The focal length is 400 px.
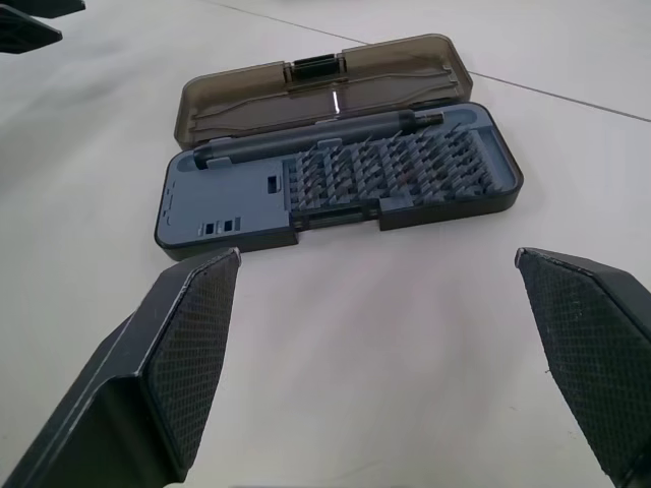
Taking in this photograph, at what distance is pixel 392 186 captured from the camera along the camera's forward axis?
0.722 ft

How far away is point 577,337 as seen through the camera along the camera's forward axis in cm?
7.7

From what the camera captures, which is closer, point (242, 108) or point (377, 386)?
point (377, 386)

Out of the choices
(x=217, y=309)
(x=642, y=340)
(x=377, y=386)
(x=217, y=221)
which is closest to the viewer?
(x=642, y=340)

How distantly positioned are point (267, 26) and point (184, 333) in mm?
394

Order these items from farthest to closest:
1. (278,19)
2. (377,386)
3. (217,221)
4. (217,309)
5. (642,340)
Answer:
(278,19) > (217,221) > (377,386) > (217,309) > (642,340)

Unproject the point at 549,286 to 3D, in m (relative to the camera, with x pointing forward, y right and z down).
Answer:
(0.088, 0.050, 0.009)

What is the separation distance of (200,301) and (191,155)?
20.7 centimetres

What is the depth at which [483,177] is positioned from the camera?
8.38 inches

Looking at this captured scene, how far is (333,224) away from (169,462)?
0.172m

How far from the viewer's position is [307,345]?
18.2cm

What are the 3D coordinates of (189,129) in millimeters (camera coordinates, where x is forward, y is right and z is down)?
(295, -96, -84)

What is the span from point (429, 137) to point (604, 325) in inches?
7.29

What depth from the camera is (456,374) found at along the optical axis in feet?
0.522

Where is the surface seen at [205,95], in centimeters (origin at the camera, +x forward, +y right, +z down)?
(31.5, -9.0, -11.7)

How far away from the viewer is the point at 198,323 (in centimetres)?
7.4

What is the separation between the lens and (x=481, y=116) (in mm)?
241

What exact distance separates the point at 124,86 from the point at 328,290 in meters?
0.286

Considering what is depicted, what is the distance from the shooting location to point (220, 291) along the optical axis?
0.284 feet

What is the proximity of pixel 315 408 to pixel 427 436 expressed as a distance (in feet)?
0.146

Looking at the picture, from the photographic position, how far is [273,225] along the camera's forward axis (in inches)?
8.70

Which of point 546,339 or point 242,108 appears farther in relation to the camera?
point 242,108
